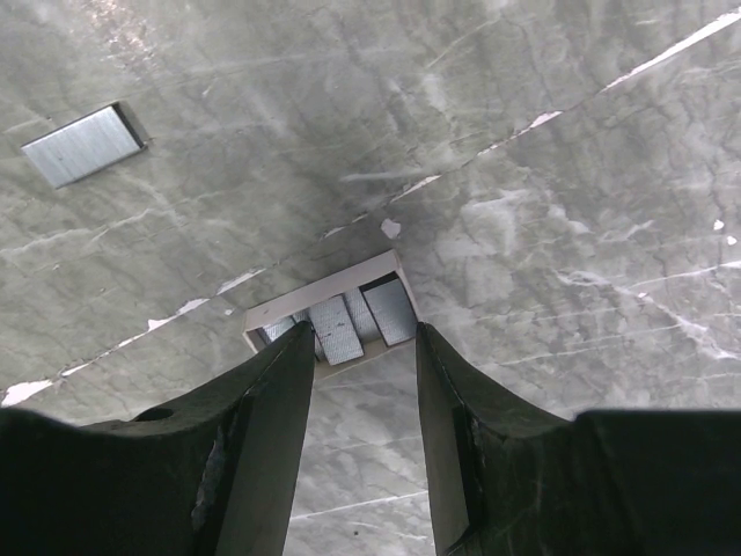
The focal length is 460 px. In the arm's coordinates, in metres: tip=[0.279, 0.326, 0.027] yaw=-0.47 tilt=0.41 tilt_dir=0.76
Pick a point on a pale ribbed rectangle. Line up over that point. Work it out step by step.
Pale ribbed rectangle: pixel (330, 317)
Going straight down, the gripper lands at: (361, 325)
Gap right in the picture ≈ -0.010 m
Gap up in the picture ≈ 0.005 m
Picture right, in the arm's axes = (cos(yaw), sin(yaw)) = (cos(-0.47), sin(-0.47)) = (0.892, -0.453)
Picture up, in the arm's axes = (-sin(yaw), cos(yaw)) = (0.453, 0.892)
Move = gap right * picture right + gap up * picture up = -0.010 * (0.892, -0.453) + 0.005 * (0.453, 0.892) = (-0.007, 0.009) m
Target = tip + move = (0.279, 0.326) + (-0.007, 0.009) = (0.272, 0.335) m
Length of the move = sqrt((-0.007)^2 + 0.009^2) = 0.011 m
Lined up already (within 0.02 m)? 0.011 < 0.02, so yes
